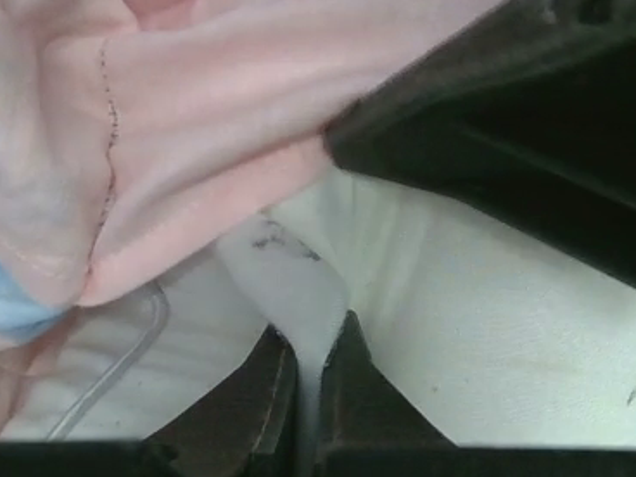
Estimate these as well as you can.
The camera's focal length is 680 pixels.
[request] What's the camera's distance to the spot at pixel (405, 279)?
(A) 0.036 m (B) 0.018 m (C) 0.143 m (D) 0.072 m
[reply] (C) 0.143 m
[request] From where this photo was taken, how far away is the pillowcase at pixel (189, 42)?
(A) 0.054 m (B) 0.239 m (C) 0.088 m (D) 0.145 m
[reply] (D) 0.145 m
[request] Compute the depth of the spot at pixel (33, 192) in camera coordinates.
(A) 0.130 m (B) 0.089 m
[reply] (A) 0.130 m
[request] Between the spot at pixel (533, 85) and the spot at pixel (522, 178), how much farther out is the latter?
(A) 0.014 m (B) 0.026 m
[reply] (B) 0.026 m
